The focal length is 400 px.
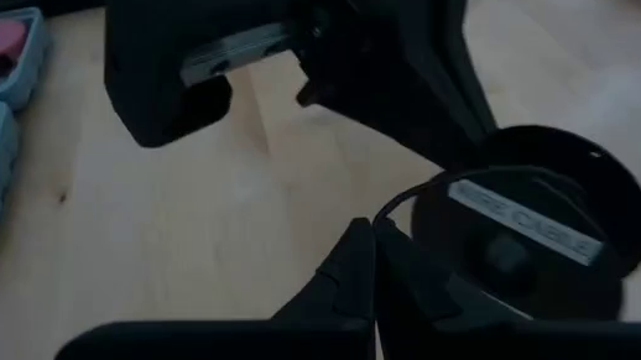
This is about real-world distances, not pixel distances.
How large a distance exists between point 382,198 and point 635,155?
0.511 feet

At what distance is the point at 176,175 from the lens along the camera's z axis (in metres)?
0.26

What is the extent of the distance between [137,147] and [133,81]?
18.8 cm

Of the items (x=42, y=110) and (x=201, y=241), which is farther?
(x=42, y=110)

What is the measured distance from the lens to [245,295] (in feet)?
0.68

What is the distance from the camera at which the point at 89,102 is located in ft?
1.01

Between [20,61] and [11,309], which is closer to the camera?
[11,309]

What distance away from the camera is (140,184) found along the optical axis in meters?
0.26

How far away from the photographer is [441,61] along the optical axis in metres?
0.14

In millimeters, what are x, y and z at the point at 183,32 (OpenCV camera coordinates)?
(-30, -32, 88)

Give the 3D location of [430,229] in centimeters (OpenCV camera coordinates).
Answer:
(3.9, 1.7, 14.1)

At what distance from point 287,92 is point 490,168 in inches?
7.69

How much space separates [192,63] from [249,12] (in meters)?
0.02

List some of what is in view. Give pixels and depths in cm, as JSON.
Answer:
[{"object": "spool", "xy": [529, 235], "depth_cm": 12.3}]

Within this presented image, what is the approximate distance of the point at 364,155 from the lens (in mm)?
254

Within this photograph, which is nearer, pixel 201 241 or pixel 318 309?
pixel 318 309

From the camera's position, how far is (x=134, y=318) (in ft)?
0.67

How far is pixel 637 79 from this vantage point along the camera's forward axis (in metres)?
0.27
